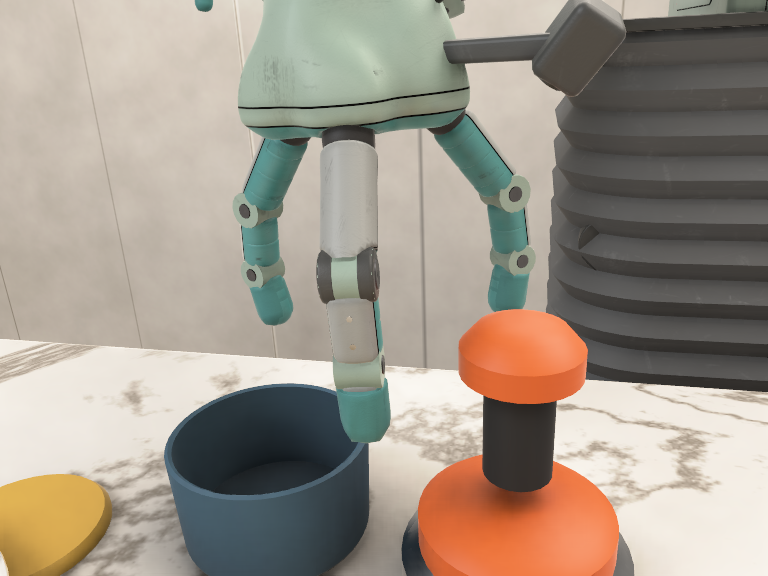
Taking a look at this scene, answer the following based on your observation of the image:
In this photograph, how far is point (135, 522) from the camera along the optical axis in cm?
31.0

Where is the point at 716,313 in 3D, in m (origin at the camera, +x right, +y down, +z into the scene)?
(0.301, 0.023, 0.579)

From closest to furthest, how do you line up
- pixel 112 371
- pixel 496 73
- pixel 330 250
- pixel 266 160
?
pixel 330 250
pixel 266 160
pixel 112 371
pixel 496 73

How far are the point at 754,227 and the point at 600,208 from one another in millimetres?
125

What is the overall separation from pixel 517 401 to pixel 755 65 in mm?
443

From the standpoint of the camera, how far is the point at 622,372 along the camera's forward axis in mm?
618

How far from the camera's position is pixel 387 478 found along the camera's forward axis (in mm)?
333

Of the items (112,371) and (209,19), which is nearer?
(112,371)

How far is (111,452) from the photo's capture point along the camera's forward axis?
0.366 m

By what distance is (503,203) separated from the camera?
0.291 m

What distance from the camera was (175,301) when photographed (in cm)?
178.6

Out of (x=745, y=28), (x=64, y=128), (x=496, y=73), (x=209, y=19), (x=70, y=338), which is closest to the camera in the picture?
(x=745, y=28)

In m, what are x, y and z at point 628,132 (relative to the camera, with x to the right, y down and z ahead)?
(0.208, -0.132, 0.543)

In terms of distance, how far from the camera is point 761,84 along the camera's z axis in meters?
0.502

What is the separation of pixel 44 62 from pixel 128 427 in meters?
1.556

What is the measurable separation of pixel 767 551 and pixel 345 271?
0.226 meters

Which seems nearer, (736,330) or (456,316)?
(736,330)

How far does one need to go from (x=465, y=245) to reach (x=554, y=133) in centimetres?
32.6

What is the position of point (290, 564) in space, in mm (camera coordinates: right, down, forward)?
(-38, 113, 261)

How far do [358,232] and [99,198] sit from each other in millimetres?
1709

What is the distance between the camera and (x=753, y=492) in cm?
31.1

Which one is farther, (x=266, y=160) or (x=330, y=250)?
(x=266, y=160)

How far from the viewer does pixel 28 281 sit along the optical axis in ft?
6.159
